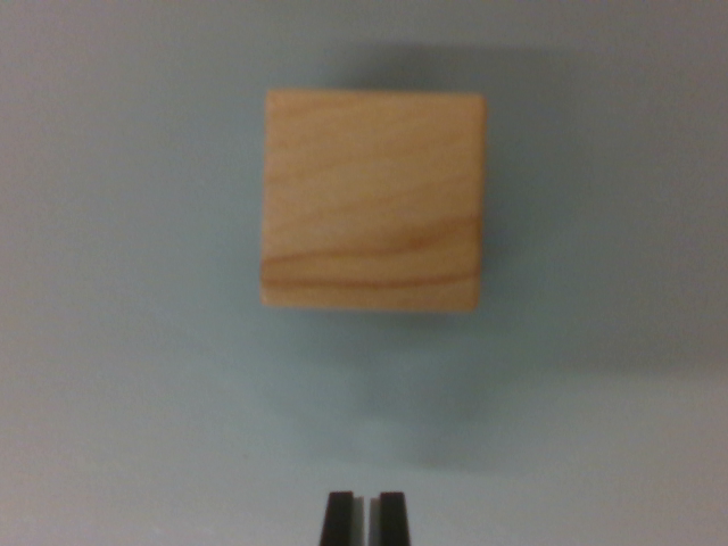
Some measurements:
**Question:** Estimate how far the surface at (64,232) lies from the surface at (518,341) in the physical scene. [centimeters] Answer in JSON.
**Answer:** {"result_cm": 12.2}

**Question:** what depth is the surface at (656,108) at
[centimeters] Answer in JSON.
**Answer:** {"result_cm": 18.0}

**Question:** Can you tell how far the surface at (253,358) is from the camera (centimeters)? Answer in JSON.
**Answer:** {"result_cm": 18.3}

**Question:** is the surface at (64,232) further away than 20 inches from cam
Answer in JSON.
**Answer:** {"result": false}

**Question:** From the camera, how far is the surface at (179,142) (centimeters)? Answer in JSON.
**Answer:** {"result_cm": 18.0}

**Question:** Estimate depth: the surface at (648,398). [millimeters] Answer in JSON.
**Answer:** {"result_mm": 184}

